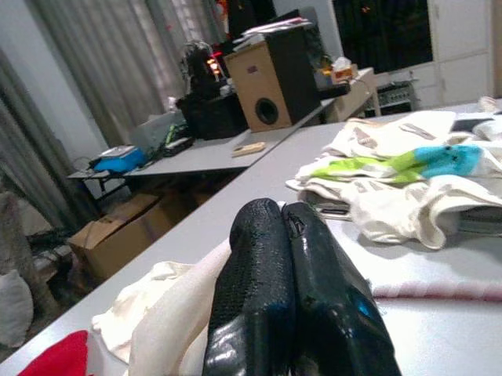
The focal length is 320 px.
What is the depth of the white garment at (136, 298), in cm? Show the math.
True size: about 17.1 cm
Edge pixels: (105, 346), (161, 262)
Size in the image = sqrt((161 - 105)^2 + (346 - 262)^2) = 101 px
Depth = focal length * true size / size in the image = 320 * 17.1 / 101 = 54.2 cm
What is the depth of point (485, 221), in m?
0.436
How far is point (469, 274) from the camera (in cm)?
38.1
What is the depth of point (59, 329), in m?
0.584
